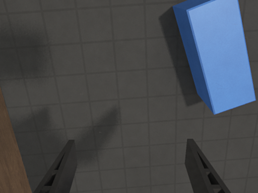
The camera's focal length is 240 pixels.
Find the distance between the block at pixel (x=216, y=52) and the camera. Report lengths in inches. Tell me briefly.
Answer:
About 8.0 in.
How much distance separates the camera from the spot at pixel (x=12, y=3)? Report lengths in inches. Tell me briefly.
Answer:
Estimated at 9.1 in.
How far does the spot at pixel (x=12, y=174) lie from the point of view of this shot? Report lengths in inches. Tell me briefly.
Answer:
It's roughly 49.1 in from the lens.
